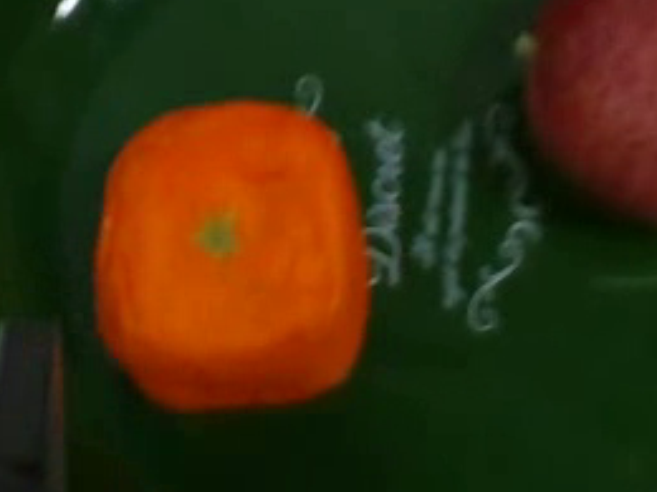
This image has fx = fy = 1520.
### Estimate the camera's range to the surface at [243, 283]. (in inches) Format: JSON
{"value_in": 11.4}

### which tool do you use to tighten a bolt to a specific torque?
a torque wrench

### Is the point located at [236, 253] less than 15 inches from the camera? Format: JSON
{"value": true}

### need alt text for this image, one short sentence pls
A blurry close-up of a squarish orange object and part of a round reddish one on a dark green surface with pale decorative markings.

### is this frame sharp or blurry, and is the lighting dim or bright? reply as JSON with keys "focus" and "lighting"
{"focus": "blurry", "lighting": "dim"}

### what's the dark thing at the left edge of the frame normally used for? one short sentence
It looks like part of the gripper, which is normally used for grasping and holding objects.

